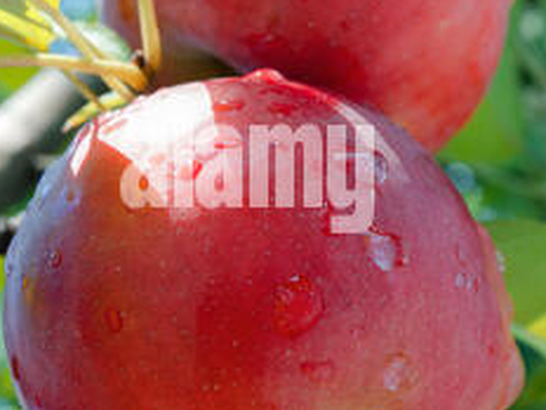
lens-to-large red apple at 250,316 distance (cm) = 22.0
